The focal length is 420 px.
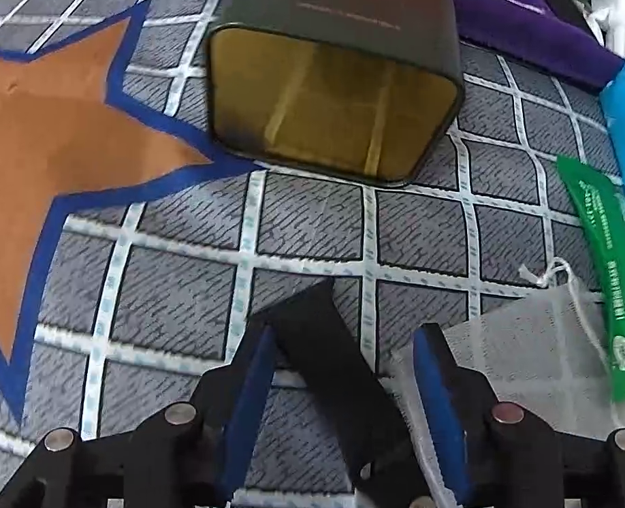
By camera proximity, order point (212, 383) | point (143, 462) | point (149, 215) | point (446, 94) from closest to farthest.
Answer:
1. point (143, 462)
2. point (212, 383)
3. point (446, 94)
4. point (149, 215)

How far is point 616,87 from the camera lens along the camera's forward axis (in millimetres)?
198

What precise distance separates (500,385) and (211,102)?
0.465 feet

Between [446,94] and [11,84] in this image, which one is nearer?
[446,94]

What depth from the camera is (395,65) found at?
0.106 m

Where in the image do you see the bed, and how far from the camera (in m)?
[189, 246], 0.137 m

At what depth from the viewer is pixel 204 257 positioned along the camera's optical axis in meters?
0.136

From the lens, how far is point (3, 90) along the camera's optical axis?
0.145m

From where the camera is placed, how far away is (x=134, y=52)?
0.165 m

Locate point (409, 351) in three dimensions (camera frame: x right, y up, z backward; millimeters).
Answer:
(32, -33, -135)

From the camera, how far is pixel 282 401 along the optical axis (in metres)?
0.122

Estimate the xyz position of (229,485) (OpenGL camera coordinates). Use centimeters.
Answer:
(-1.6, -4.3, -6.8)

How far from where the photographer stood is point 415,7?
0.116m

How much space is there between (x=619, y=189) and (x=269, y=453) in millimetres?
223

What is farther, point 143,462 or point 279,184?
point 279,184

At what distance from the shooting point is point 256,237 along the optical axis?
0.143 m

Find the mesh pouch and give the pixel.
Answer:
(530, 348)

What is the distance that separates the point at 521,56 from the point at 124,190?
0.228 m

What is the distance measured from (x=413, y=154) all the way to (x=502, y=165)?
0.205 feet

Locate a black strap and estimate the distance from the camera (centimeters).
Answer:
(346, 382), 12.6 centimeters
